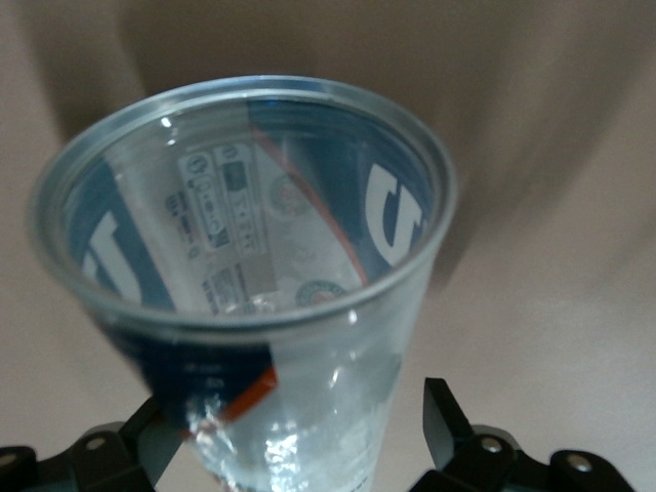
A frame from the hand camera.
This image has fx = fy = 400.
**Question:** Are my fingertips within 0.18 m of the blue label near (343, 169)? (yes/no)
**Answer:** Yes

